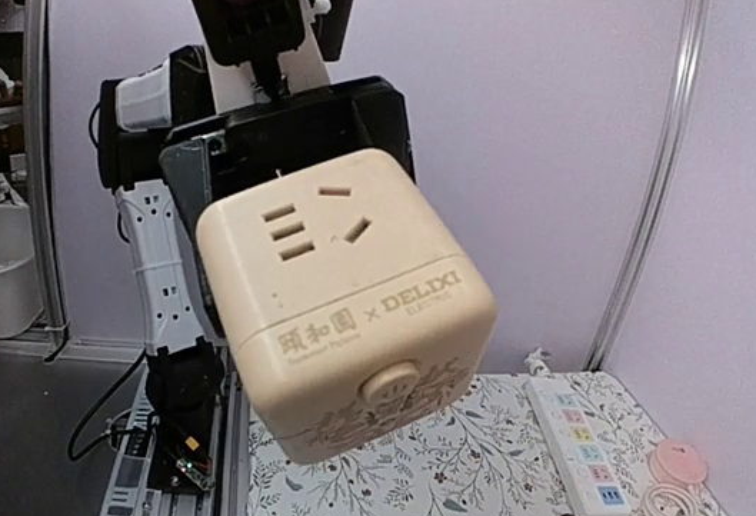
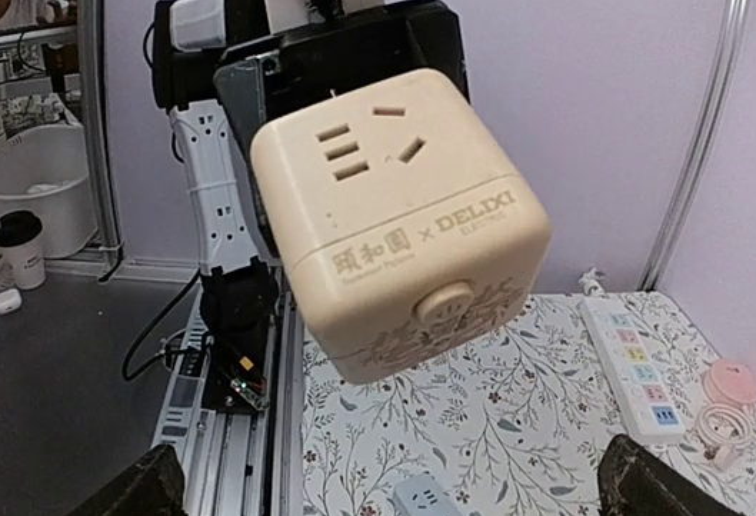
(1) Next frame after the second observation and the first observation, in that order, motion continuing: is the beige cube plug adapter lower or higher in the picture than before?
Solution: Lower
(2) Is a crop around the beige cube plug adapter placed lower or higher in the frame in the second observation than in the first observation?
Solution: Higher
